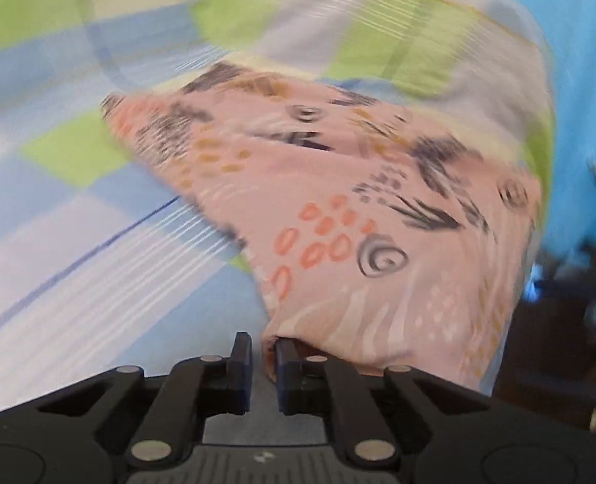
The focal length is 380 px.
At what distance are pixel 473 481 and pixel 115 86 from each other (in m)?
0.507

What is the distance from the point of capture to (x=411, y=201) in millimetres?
246

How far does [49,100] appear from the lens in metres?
0.357

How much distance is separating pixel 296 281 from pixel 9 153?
322 mm

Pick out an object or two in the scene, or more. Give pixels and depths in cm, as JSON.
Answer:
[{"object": "checked quilt", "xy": [15, 230], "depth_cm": 21.0}, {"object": "pink garment", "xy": [373, 230], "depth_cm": 21.5}]

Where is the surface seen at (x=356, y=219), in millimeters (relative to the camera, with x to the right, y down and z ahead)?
(34, -13, 220)

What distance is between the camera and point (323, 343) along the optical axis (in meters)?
0.163

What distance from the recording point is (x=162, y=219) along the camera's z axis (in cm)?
23.0

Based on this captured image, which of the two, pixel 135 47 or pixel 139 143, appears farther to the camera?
pixel 135 47

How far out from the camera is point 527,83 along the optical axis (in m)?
0.393

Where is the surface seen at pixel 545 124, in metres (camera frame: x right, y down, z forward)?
(0.317, -0.149, 0.396)

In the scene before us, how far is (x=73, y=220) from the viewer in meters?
0.223

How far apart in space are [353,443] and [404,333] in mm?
118

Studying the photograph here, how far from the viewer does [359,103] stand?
35.2 cm

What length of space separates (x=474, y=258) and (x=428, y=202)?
51mm

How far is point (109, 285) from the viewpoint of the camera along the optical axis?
184mm

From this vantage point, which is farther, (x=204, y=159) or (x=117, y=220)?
(x=204, y=159)

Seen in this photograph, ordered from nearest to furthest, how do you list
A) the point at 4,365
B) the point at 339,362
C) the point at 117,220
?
the point at 339,362 → the point at 4,365 → the point at 117,220
